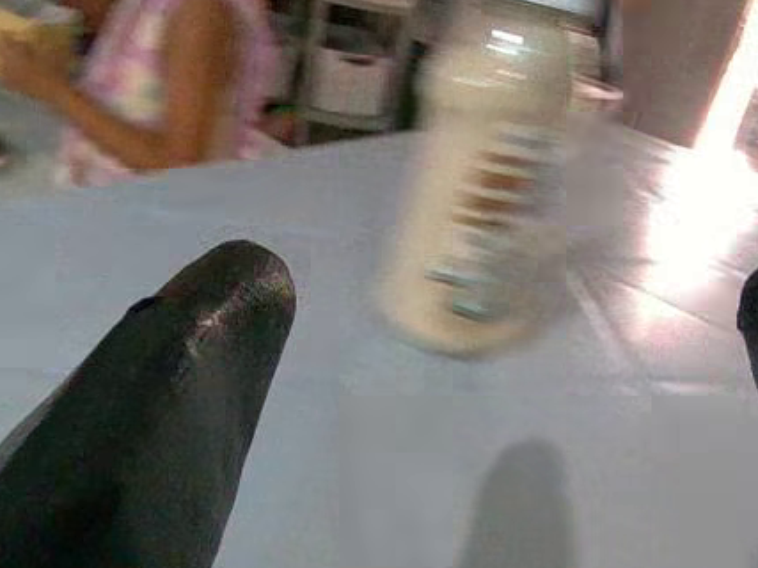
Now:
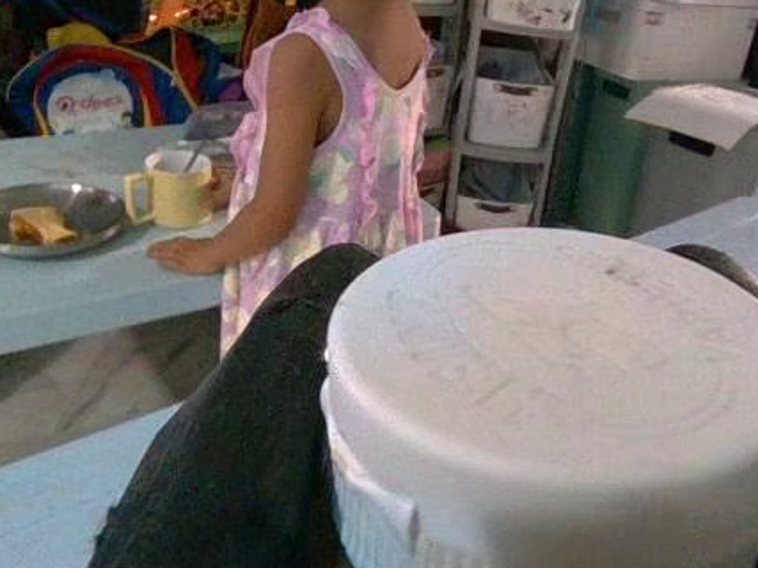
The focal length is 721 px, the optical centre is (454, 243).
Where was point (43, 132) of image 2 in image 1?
out of view
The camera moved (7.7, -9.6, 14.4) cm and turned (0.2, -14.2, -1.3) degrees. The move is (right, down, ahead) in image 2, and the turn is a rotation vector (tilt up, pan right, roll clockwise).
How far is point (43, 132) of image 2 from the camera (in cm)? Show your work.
In image 1: out of view, so can't triangulate
Depth by eye ≈ 131.9 cm
